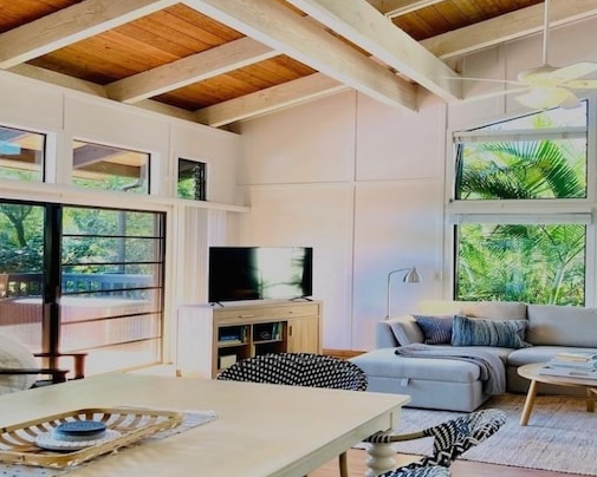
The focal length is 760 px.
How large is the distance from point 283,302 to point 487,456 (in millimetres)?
3451

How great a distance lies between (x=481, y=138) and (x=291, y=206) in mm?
2280

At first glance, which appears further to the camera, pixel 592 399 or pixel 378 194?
pixel 378 194

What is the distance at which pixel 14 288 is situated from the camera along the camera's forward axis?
6.23 m

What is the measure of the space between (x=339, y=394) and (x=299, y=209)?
6.35 m

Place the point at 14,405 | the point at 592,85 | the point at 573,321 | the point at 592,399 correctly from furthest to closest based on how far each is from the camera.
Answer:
the point at 573,321, the point at 592,399, the point at 592,85, the point at 14,405

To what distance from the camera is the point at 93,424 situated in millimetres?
1923

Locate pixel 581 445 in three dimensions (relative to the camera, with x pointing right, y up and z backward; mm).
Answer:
(1812, -1332, -4901)

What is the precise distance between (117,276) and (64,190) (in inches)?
49.7

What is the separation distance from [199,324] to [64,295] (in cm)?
125

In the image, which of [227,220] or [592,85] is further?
[227,220]

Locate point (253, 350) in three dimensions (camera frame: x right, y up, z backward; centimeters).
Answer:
(-45, -112, -756)

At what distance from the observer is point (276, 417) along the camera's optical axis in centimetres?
221

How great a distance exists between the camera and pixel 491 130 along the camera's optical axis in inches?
322

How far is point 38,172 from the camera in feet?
21.2

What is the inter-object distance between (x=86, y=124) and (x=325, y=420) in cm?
528

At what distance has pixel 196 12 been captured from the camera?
6.02 m

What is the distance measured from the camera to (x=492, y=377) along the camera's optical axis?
6126 mm

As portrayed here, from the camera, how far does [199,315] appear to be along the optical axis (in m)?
7.06

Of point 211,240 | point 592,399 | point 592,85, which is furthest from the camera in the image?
point 211,240

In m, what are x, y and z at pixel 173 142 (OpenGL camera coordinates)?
(-1.32, 1.01, -7.97)

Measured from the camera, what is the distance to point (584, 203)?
7.75 metres

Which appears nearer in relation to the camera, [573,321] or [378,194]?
[573,321]
